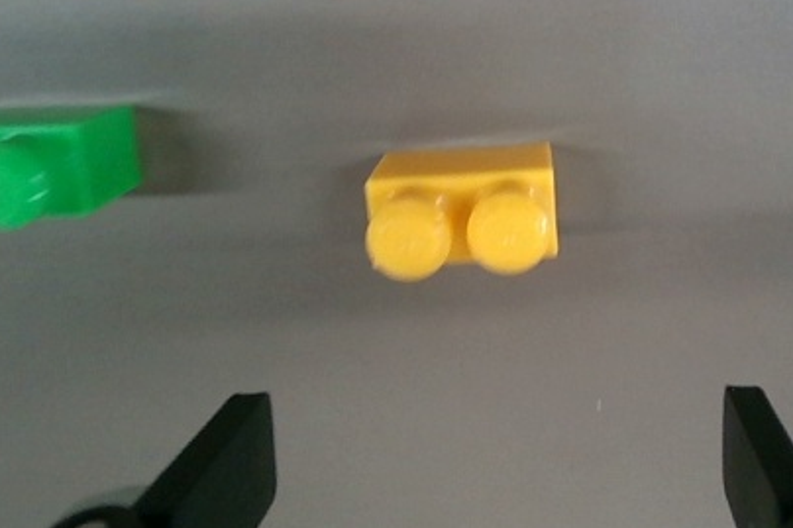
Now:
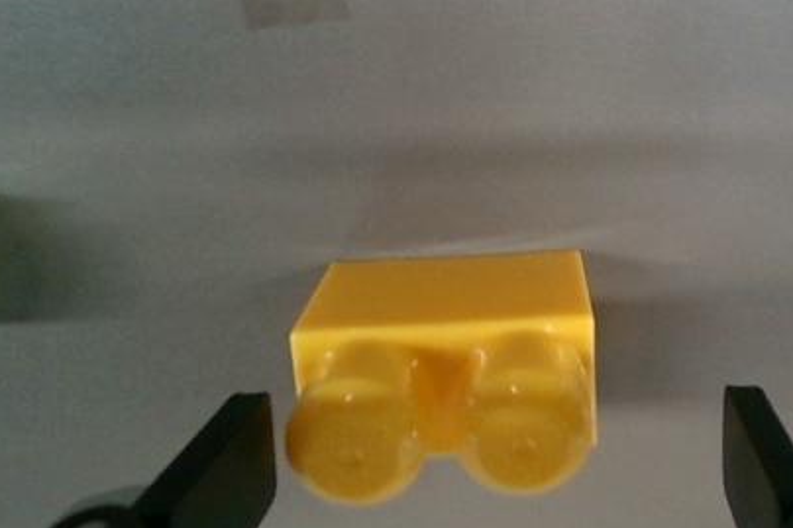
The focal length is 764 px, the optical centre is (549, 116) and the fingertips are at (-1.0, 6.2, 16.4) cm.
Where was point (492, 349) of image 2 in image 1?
[488, 189]
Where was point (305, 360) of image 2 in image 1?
[374, 195]
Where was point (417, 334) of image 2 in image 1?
[442, 182]
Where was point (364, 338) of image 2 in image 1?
[410, 184]
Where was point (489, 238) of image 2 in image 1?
[489, 135]
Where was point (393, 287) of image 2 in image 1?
[426, 162]
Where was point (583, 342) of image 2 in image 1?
[546, 184]
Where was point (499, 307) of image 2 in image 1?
[493, 167]
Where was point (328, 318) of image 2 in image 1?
[388, 174]
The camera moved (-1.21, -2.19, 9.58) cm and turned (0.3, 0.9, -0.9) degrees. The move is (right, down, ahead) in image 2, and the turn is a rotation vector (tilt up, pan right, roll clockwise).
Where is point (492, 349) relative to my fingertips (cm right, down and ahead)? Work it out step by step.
In image 1: (488, 189)
Lens distortion: small
Without the rotation = (488, 189) rotated by (-0.3, -0.9, 0.9) degrees = (475, 192)
Parallax in y = 192 - 349 = -157 px
Pixels from centre = 192 - 116 = 76 px
Depth = (focal length * move down - pixels from centre * move ahead) / parallax = (764 * (-2.19) - 76 * 9.58) / (-157) = (-1673.16 - 728.08) / (-157) = -2401.24 / (-157) = 15.3 cm
Right of the camera = (x - centre x) * depth / focal length = (492 - 549) * 15.3 / 764 = -1.1 cm
Down from the camera = (y - centre y) * depth / focal length = (349 - 116) * 15.3 / 764 = 4.7 cm
Offset = (right, down, depth) - fingertips = (-1.1, 4.7, 15.3) - (-1.0, 6.2, 16.4) = (-0.1, -1.5, -1.1) cm
Between the fingers? maybe
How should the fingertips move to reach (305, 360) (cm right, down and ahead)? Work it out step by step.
In image 1: (374, 195)
Lens distortion: small
Without the rotation = (374, 195) rotated by (-0.3, -0.9, 0.9) degrees = (360, 196)
Parallax in y = 196 - 360 = -164 px
Pixels from centre = 196 - 116 = 80 px
Depth = (focal length * move down - pixels from centre * move ahead) / parallax = (764 * (-2.19) - 80 * 9.58) / (-164) = (-1673.16 - 766.4) / (-164) = -2439.56 / (-164) = 14.9 cm
Right of the camera = (x - centre x) * depth / focal length = (305 - 549) * 14.9 / 764 = -4.8 cm
Down from the camera = (y - centre y) * depth / focal length = (360 - 116) * 14.9 / 764 = 4.8 cm
Offset = (right, down, depth) - fingertips = (-4.8, 4.8, 14.9) - (-1.0, 6.2, 16.4) = (-3.8, -1.4, -1.5) cm
Between the fingers? maybe
